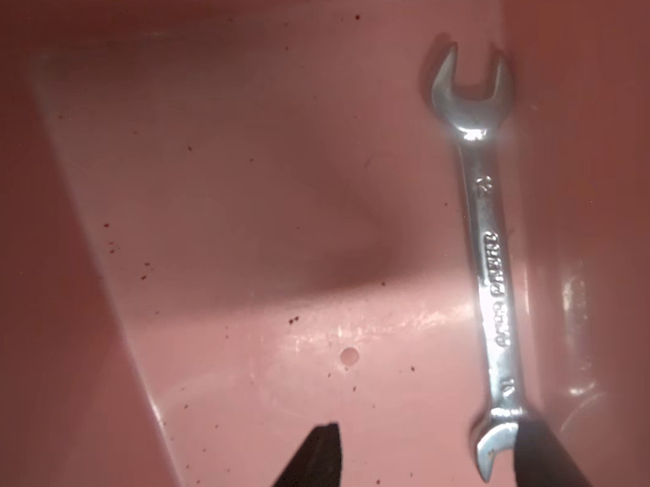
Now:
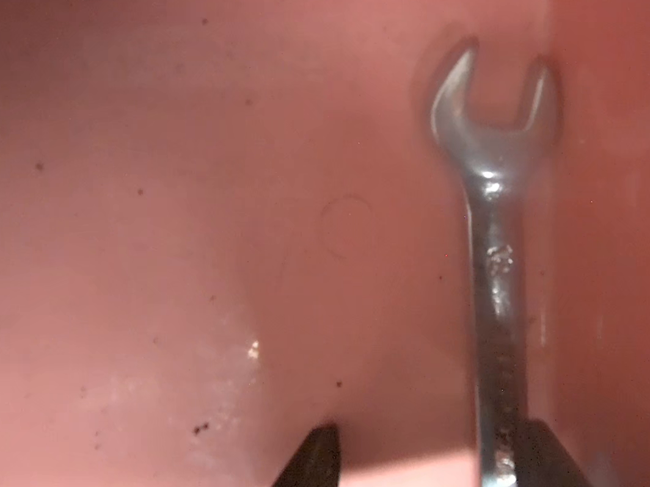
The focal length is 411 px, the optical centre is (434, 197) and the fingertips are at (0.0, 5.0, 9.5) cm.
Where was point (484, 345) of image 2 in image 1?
[479, 248]
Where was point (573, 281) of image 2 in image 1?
[531, 195]
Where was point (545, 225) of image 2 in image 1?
[512, 163]
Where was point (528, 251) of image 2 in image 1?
[502, 181]
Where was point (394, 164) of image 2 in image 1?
[410, 129]
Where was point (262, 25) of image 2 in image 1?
[322, 49]
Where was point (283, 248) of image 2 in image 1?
[342, 191]
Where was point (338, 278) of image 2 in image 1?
[378, 209]
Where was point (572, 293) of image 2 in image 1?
[532, 204]
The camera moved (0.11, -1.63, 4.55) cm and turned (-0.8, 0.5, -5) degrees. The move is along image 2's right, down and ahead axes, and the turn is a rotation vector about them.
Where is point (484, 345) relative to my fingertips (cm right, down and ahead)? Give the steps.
Same point in image 1: (479, 248)
Lens distortion: small
With the camera's turn undone = (479, 248) rotated by (0.8, -0.5, 5) degrees = (471, 246)
Shift in y = 246 - 345 = -99 px
Pixels from centre = 246 - 197 = 49 px
Depth = (focal length × move down - pixels from centre × move ahead) / shift = (411 × (-1.63) - 49 × 4.55) / (-99) = (-669.93 - 222.95) / (-99) = -892.88 / (-99) = 9.0 cm
Right of the camera = (x - centre x) × depth / focal length = (484 - 434) × 9.0 / 411 = 1.1 cm
Down from the camera = (y - centre y) × depth / focal length = (345 - 197) × 9.0 / 411 = 3.2 cm
Offset = (right, down, depth) - fingertips = (1.1, 3.2, 9.0) - (0.0, 5.0, 9.5) = (1.1, -1.8, -0.5) cm
Would closing now pinch that exact spot? no
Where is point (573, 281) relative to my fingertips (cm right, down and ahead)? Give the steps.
Same point in image 1: (531, 195)
Lens distortion: small
With the camera's turn undone = (531, 195) rotated by (0.8, -0.5, 5) degrees = (527, 198)
Shift in y = 198 - 281 = -83 px
Pixels from centre = 198 - 197 = 1 px
Depth = (focal length × move down - pixels from centre × move ahead) / shift = (411 × (-1.63) - 1 × 4.55) / (-83) = (-669.93 - 4.55) / (-83) = -674.48 / (-83) = 8.1 cm
Right of the camera = (x - centre x) × depth / focal length = (573 - 434) × 8.1 / 411 = 2.7 cm
Down from the camera = (y - centre y) × depth / focal length = (281 - 197) × 8.1 / 411 = 1.7 cm
Offset = (right, down, depth) - fingertips = (2.7, 1.7, 8.1) - (0.0, 5.0, 9.5) = (2.7, -3.3, -1.4) cm
Would closing now pinch that exact spot? no
